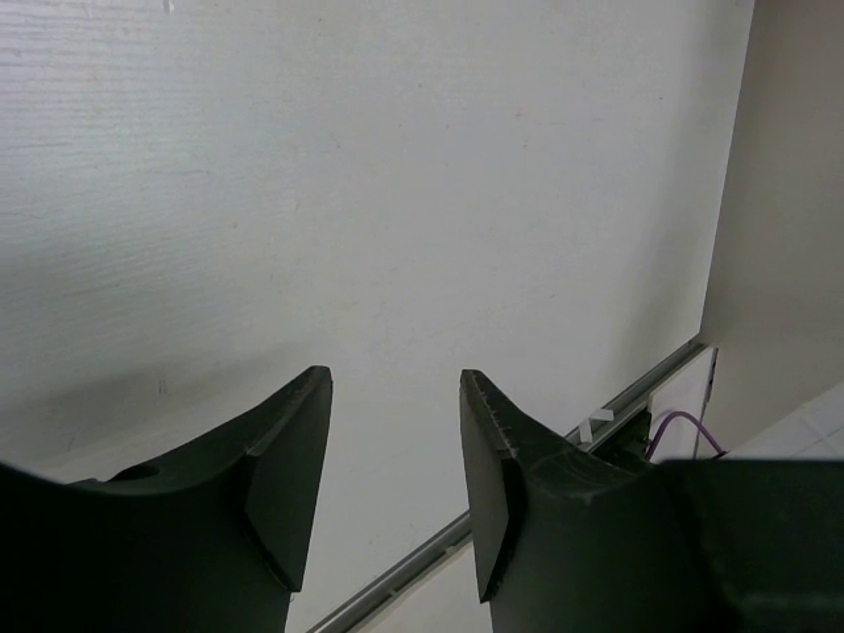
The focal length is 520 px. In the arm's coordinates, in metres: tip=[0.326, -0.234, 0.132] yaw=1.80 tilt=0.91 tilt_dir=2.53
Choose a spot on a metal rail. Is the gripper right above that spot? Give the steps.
Metal rail: pixel (435, 546)
Going straight down, the gripper lands at: (216, 296)
Gap right in the picture ≈ 0.150 m
Gap up in the picture ≈ -0.237 m
Picture right, in the arm's axes = (cos(yaw), sin(yaw)) = (cos(1.80), sin(1.80)) = (-0.227, 0.974)
Picture up, in the arm's axes = (-sin(yaw), cos(yaw)) = (-0.974, -0.227)
Move = gap right × picture right + gap up × picture up = 0.150 × (-0.227, 0.974) + (-0.237) × (-0.974, -0.227) = (0.197, 0.200) m
Goal = tip + move = (0.326, -0.234) + (0.197, 0.200) = (0.523, -0.034) m
Distance to move = √(0.197² + 0.200²) = 0.281 m
Lined up (within 0.02 m)? 0.281 ≥ 0.02, so no
